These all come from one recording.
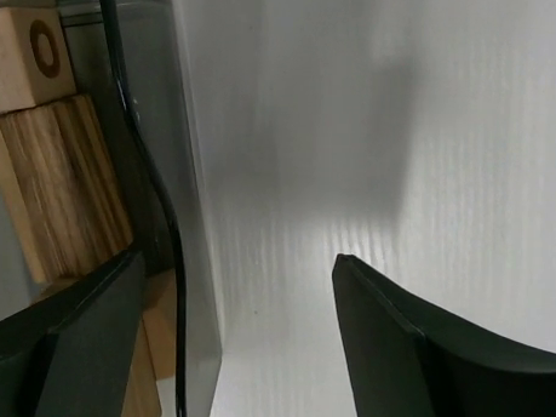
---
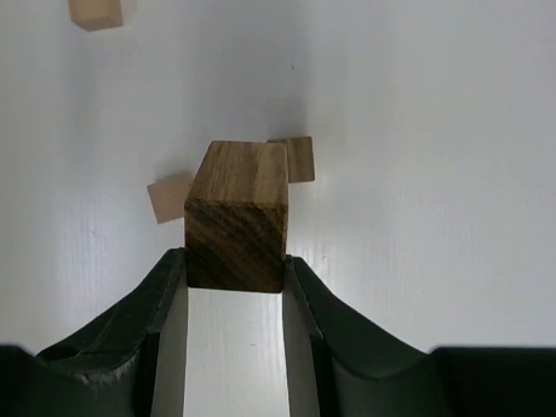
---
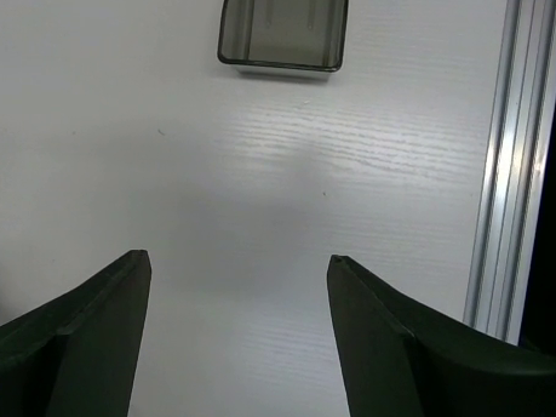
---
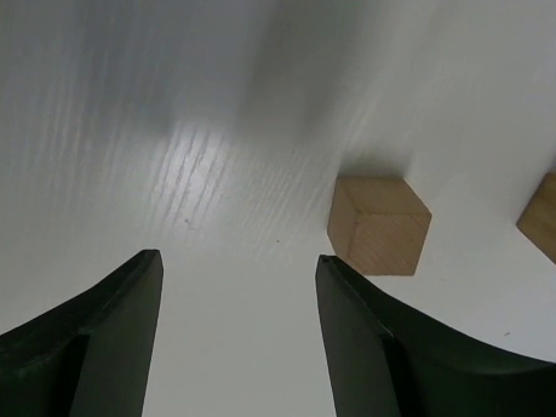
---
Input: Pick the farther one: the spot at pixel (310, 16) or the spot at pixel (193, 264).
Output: The spot at pixel (193, 264) is deeper.
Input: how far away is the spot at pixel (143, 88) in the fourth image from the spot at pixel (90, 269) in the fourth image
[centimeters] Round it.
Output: approx 9 cm
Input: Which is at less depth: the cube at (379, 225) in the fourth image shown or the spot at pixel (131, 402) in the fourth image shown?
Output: The spot at pixel (131, 402) in the fourth image shown, by the look of it.
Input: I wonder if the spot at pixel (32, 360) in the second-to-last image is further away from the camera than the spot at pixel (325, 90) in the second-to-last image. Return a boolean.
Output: False
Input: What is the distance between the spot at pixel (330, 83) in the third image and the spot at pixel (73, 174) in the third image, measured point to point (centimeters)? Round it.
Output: 22 cm or so.
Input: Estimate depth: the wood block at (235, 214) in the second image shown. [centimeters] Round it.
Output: It's roughly 13 cm from the lens.
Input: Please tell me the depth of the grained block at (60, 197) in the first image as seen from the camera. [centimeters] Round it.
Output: It's about 15 cm away.
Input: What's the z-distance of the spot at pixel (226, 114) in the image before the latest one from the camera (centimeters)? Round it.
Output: The spot at pixel (226, 114) in the image before the latest one sits about 37 cm away.
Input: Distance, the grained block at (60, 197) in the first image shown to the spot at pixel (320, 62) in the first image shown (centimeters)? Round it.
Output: Close to 10 cm.
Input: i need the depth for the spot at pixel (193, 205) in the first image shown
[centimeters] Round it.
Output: 18 cm, roughly.
